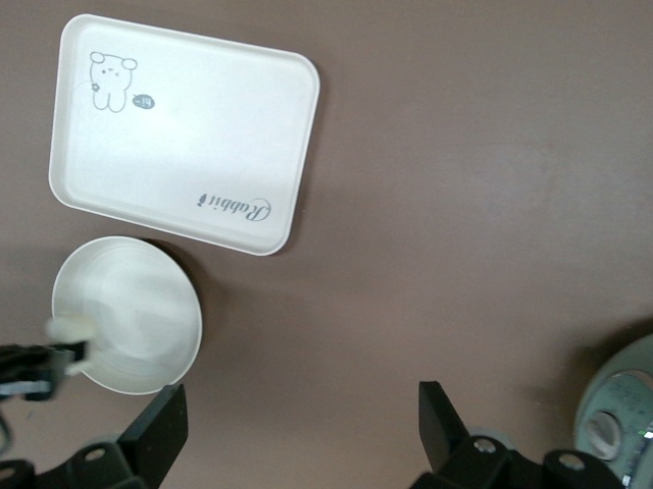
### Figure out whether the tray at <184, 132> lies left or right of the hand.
For the tray at <184, 132>, it's left.

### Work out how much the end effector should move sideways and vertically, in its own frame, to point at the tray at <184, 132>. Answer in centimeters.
Move the gripper 15.2 centimeters left and 15.5 centimeters up.

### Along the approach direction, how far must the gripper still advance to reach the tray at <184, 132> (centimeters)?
Estimated 30.8 centimeters.

